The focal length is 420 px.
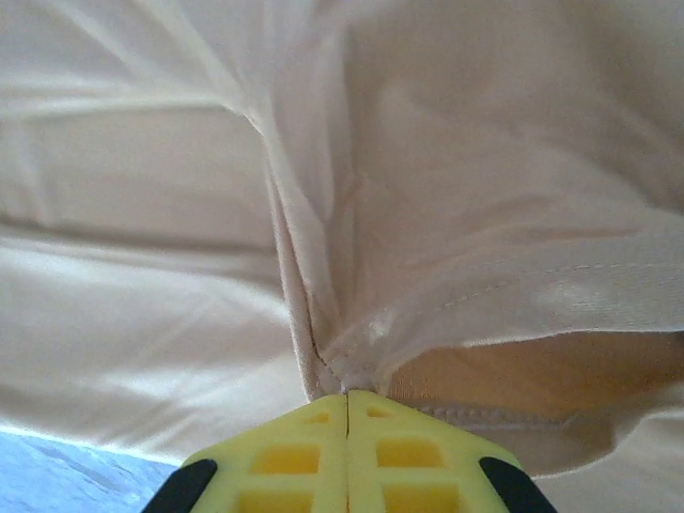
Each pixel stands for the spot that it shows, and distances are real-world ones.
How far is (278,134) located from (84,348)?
0.122 meters

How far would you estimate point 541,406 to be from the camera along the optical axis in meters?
0.132

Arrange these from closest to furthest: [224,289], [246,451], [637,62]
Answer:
[246,451] < [637,62] < [224,289]

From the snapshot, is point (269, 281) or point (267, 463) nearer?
point (267, 463)

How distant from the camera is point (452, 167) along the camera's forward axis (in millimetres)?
132

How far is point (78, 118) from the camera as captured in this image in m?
0.156

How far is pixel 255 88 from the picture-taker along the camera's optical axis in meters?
0.137

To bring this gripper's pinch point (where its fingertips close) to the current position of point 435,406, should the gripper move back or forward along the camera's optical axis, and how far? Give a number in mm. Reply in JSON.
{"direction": "forward", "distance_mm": 39}

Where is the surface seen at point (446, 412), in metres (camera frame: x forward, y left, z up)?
(0.132, -0.033, -0.049)

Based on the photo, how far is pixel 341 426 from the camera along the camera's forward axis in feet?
0.246

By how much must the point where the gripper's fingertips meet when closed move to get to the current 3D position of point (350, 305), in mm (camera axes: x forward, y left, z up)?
(41, -1, 20)

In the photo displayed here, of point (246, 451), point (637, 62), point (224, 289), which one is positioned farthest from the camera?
point (224, 289)

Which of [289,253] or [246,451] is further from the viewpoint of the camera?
[289,253]

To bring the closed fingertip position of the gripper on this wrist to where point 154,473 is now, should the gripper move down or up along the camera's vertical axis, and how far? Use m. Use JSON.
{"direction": "down", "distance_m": 0.057}

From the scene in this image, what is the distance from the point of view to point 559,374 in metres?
0.132

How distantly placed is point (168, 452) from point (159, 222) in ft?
0.313

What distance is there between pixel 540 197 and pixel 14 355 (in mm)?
217

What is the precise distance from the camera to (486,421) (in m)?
0.131

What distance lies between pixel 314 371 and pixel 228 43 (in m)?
0.111

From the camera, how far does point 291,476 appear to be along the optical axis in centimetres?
6.0

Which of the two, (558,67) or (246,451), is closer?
(246,451)

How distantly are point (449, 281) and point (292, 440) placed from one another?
2.85 inches

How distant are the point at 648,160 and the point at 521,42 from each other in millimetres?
51

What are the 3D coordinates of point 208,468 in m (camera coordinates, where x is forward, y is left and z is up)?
(0.062, 0.020, -0.032)

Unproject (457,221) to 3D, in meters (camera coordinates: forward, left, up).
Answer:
(0.130, -0.036, 0.011)

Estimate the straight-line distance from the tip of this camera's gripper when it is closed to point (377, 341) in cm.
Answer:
3.8

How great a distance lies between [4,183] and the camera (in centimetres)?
16.5
